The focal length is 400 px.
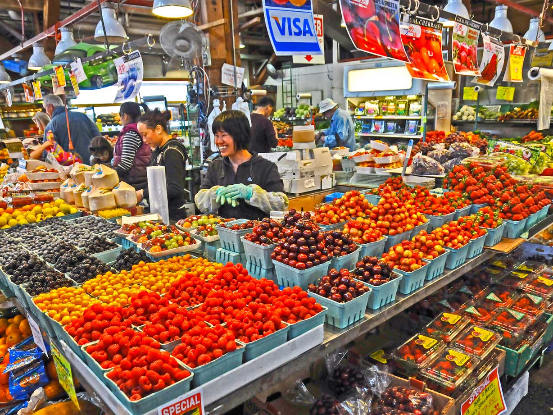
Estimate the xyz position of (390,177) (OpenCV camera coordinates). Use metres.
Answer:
(1.22, -0.32, 4.23)

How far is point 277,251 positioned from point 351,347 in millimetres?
1099

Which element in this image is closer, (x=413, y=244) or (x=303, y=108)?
(x=413, y=244)

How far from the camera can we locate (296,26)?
284cm

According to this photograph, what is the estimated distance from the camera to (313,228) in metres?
2.05

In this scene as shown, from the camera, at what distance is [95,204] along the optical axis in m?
3.45

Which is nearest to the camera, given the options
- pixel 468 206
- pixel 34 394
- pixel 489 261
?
pixel 34 394

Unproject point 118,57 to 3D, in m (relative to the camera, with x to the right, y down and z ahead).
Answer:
(-1.91, -1.81, 4.88)

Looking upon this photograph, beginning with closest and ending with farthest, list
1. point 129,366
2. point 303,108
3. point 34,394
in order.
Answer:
point 129,366, point 34,394, point 303,108

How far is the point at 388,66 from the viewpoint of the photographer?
28.6 ft

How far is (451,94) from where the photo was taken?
28.8 ft

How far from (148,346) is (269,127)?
15.8 ft

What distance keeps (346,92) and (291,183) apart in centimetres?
600

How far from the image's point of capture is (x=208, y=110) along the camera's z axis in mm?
4982

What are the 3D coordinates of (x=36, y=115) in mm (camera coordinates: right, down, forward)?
(-4357, -1677, 7405)

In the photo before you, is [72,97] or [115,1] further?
[72,97]

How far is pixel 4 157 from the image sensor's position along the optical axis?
8.37 metres

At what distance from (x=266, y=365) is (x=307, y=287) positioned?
528 mm

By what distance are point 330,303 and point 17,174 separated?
4.61 meters

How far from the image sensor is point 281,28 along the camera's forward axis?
274 cm

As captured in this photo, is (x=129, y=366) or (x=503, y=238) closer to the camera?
(x=129, y=366)

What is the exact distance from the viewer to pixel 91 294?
1.88 metres

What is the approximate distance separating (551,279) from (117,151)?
178 inches
